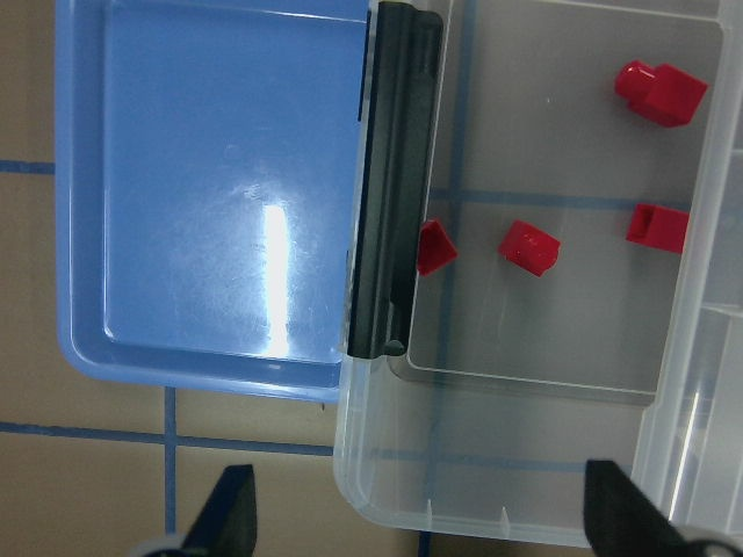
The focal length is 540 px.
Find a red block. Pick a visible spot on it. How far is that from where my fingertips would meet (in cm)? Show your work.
Where the fingertips would meet: at (416, 473), depth ≈ 16.0 cm
Red block: at (666, 95), depth ≈ 39.1 cm
Forward = object depth - fingertip depth = 39.1 - 16.0 = 23.1 cm
Right of the fingertips ≈ 20.0 cm
Down from the fingertips ≈ -19.2 cm
Distance = √(forward² + right² + down²) = √(23.1² + 20.0² + (-19.2)²) = 36.1 cm
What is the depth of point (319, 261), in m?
0.453
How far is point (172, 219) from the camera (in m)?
0.449
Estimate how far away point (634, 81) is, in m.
0.396
